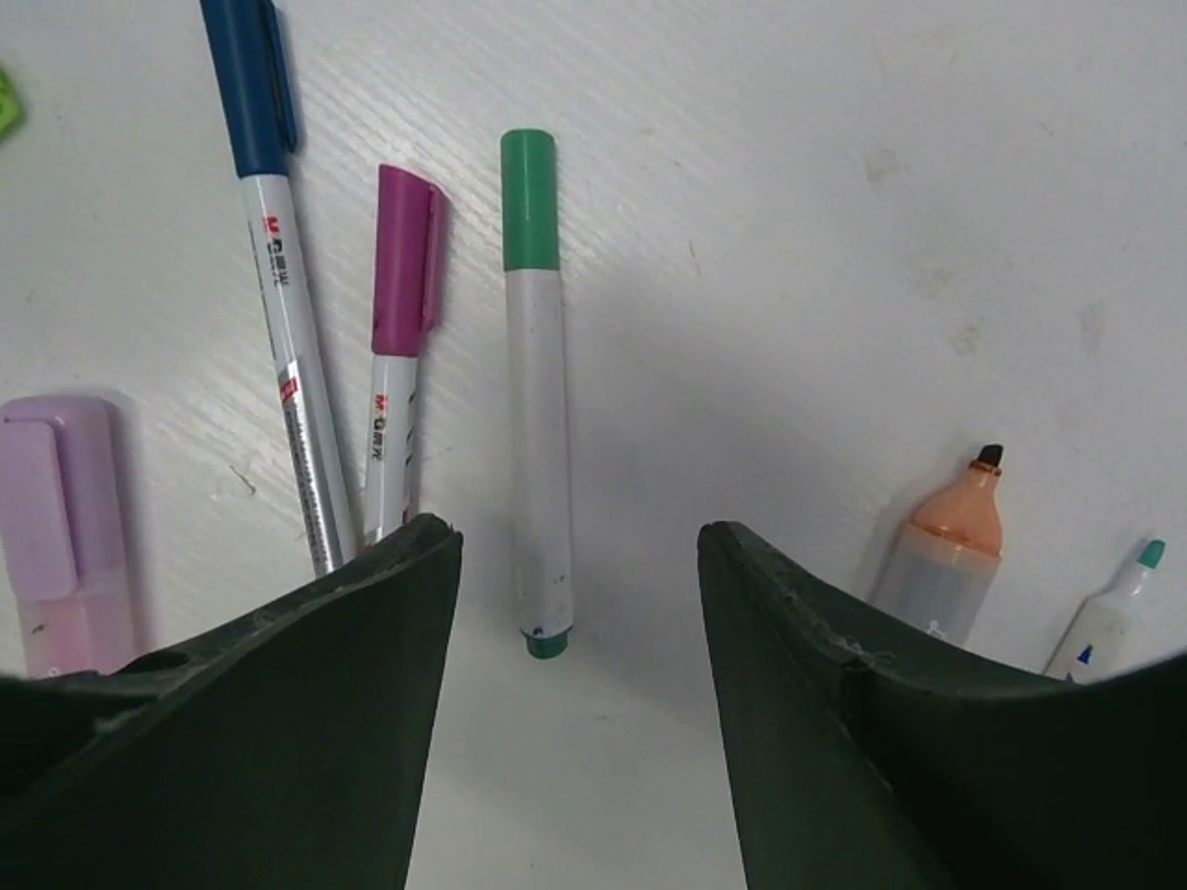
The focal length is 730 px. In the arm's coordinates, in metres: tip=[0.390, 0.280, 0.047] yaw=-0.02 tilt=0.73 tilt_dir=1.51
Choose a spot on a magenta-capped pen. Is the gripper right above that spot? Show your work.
Magenta-capped pen: pixel (410, 227)
Spot straight below the gripper: (573, 499)
Offset right in the picture ≈ -0.036 m
Offset up in the picture ≈ 0.063 m
Picture right, in the arm's axes = (cos(yaw), sin(yaw)) = (cos(-0.02), sin(-0.02)) = (1.000, -0.020)
Picture up, in the arm's axes = (-sin(yaw), cos(yaw)) = (0.020, 1.000)
Move = offset right × picture right + offset up × picture up = -0.036 × (1.000, -0.020) + 0.063 × (0.020, 1.000) = (-0.035, 0.064) m
Goal = tip + move = (0.390, 0.280) + (-0.035, 0.064) = (0.355, 0.344) m
Distance to move = √((-0.035)² + 0.064²) = 0.073 m
Lined up (within 0.02 m)? 0.073 ≥ 0.02, so no
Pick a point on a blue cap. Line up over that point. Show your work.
Blue cap: pixel (269, 128)
Spot straight below the gripper: (573, 499)
Offset right in the picture ≈ -0.067 m
Offset up in the picture ≈ 0.084 m
Picture right, in the arm's axes = (cos(yaw), sin(yaw)) = (cos(-0.02), sin(-0.02)) = (1.000, -0.020)
Picture up, in the arm's axes = (-sin(yaw), cos(yaw)) = (0.020, 1.000)
Move = offset right × picture right + offset up × picture up = -0.067 × (1.000, -0.020) + 0.084 × (0.020, 1.000) = (-0.065, 0.085) m
Goal = tip + move = (0.390, 0.280) + (-0.065, 0.085) = (0.325, 0.365) m
Distance to move = √((-0.065)² + 0.085²) = 0.107 m
Lined up before the move (within 0.02 m)? 0.107 ≥ 0.02, so no
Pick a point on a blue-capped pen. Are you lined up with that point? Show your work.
Blue-capped pen: pixel (256, 162)
Spot straight below the gripper: (573, 499)
Offset right in the picture ≈ -0.070 m
Offset up in the picture ≈ 0.077 m
Picture right, in the arm's axes = (cos(yaw), sin(yaw)) = (cos(-0.02), sin(-0.02)) = (1.000, -0.020)
Picture up, in the arm's axes = (-sin(yaw), cos(yaw)) = (0.020, 1.000)
Move = offset right × picture right + offset up × picture up = -0.070 × (1.000, -0.020) + 0.077 × (0.020, 1.000) = (-0.068, 0.078) m
Goal = tip + move = (0.390, 0.280) + (-0.068, 0.078) = (0.322, 0.358) m
Distance to move = √((-0.068)² + 0.078²) = 0.103 m
Lined up (within 0.02 m)? 0.103 ≥ 0.02, so no
